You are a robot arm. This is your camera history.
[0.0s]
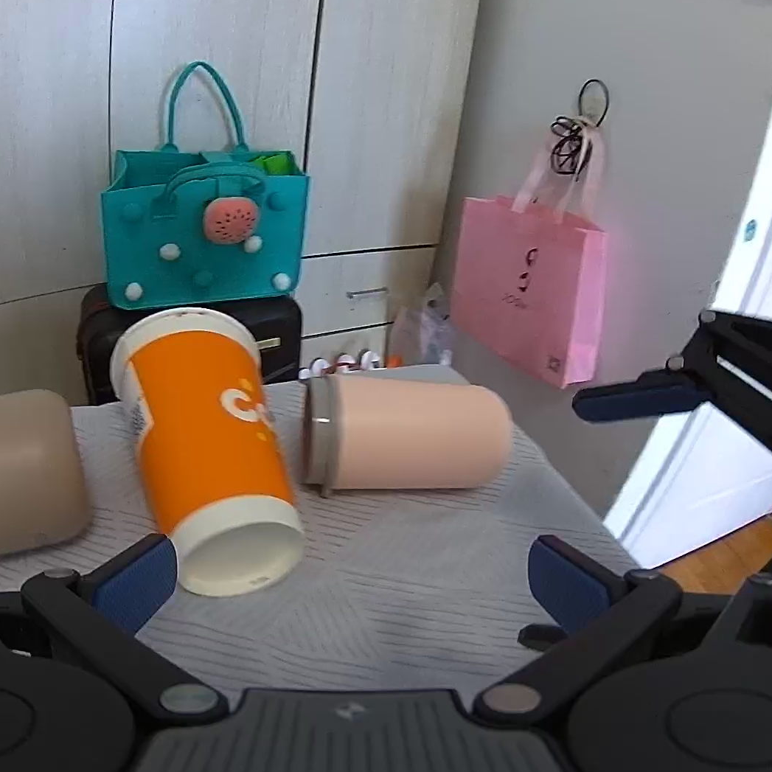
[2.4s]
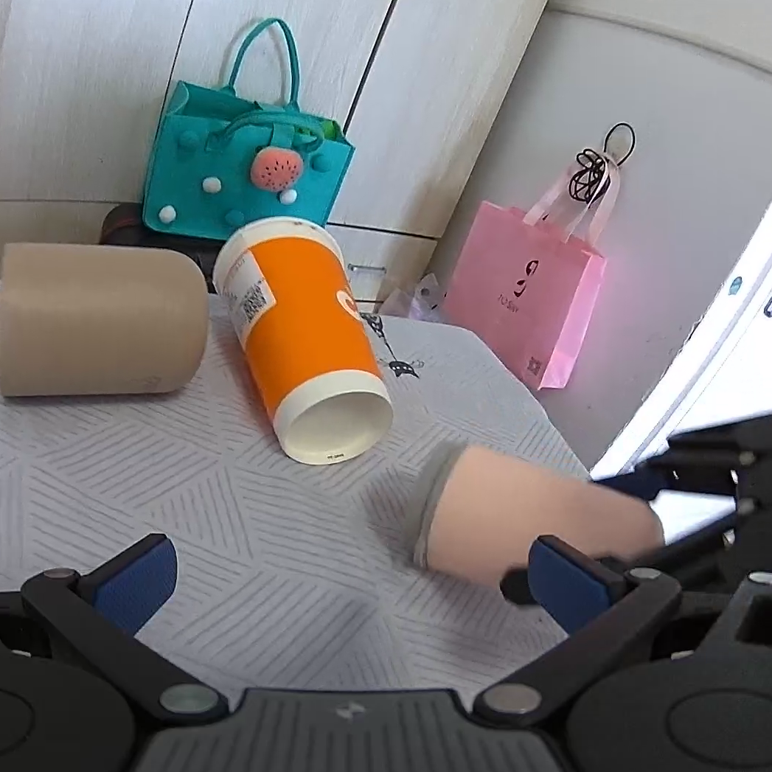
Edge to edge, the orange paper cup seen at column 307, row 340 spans 6.6 cm.
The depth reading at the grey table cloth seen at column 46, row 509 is 20.7 cm.
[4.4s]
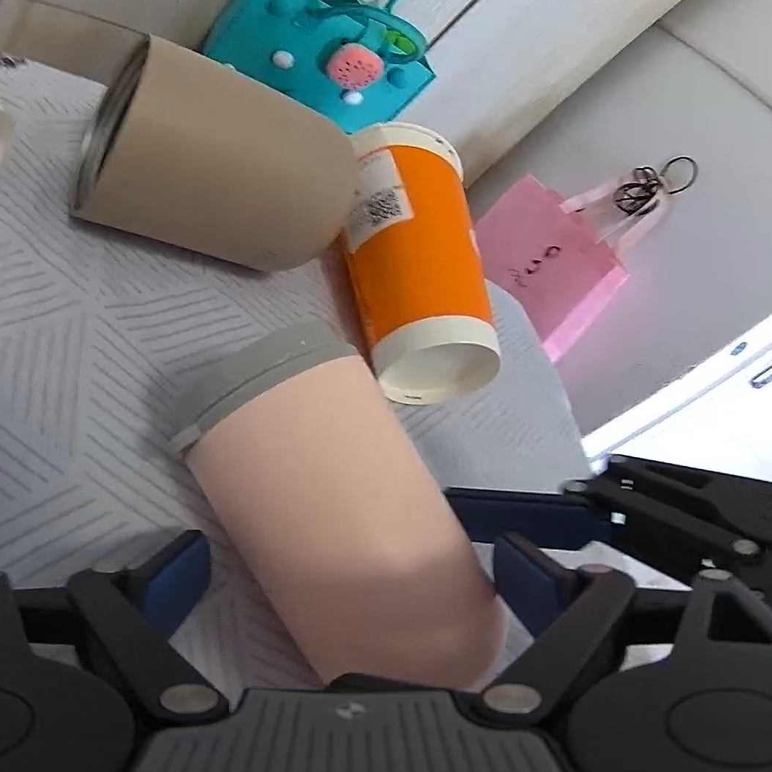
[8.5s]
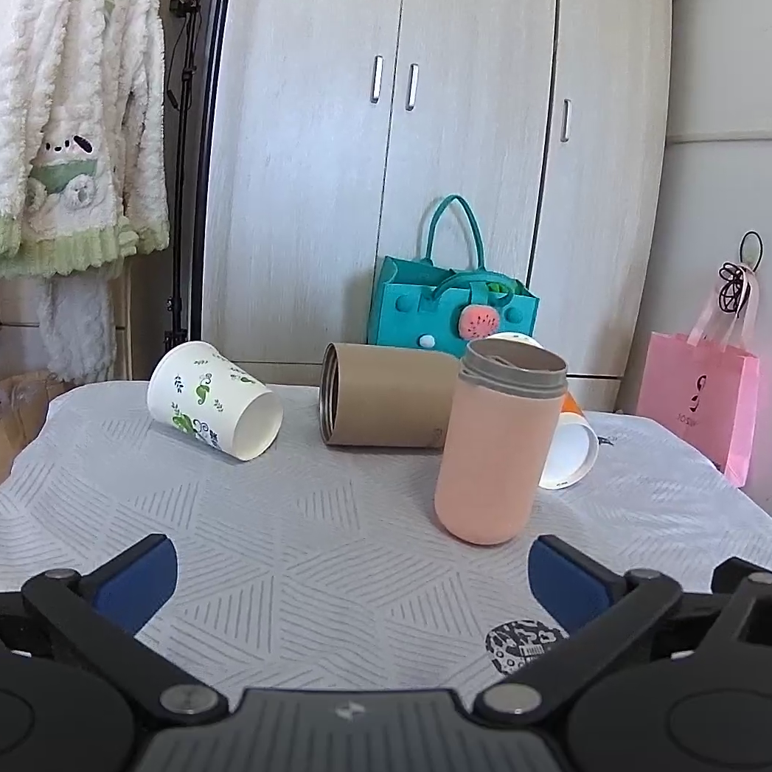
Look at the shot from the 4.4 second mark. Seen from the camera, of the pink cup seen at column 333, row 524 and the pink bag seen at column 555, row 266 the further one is the pink bag.
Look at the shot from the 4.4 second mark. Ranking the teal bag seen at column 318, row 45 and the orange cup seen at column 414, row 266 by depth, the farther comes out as the teal bag.
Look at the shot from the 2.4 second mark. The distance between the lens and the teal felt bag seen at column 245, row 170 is 72.7 cm.
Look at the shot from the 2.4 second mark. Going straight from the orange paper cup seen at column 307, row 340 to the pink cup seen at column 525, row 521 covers 13.5 cm.
